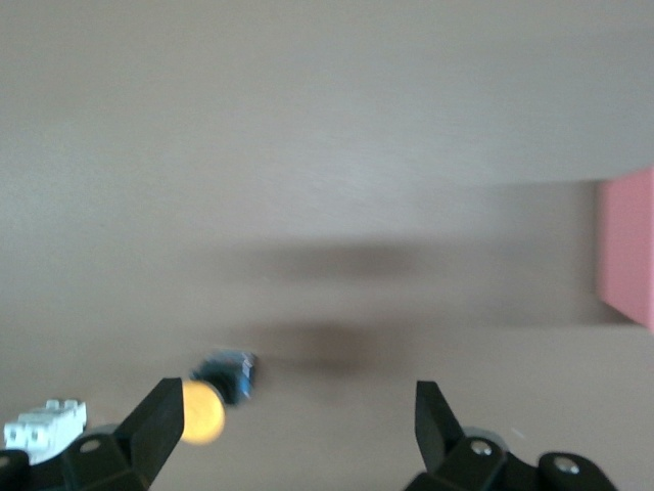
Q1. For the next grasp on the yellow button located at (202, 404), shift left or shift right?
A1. For the yellow button located at (202, 404), it's left.

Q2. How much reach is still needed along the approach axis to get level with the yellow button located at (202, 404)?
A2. Around 8.1 cm to go.

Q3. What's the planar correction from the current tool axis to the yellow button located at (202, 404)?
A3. Move the gripper 6.9 cm to the left and 5.0 cm down.

